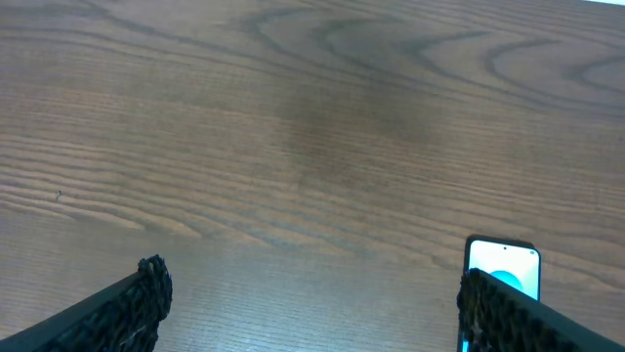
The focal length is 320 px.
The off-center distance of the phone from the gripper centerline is 19.7 cm right.
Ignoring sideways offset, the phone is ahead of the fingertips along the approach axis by 18.3 cm.
